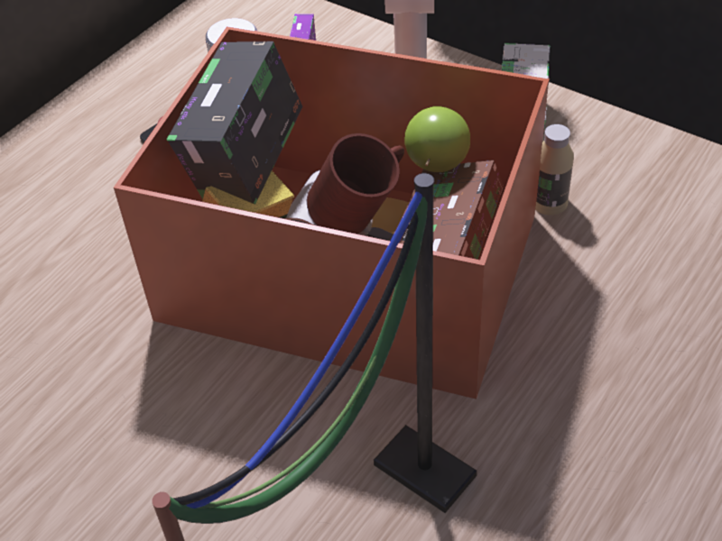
The distance between the lens and the mug located at (361, 174) is 1242 millimetres.
Between the box located at (236, 120) and the bottle located at (555, 171), the one that lies farther from the camera is the bottle.
Relative to the camera, the point at (569, 181) sits at a depth of 1346 millimetres.
The point at (254, 270) is at a depth of 1150 millimetres.
The range from the camera to the point at (463, 320) is 1096 millimetres.
The point at (357, 232) has a depth from the camera of 1230 millimetres.
The distance separating the mug located at (361, 174) and the box located at (236, 120) is roughly 177 millimetres.
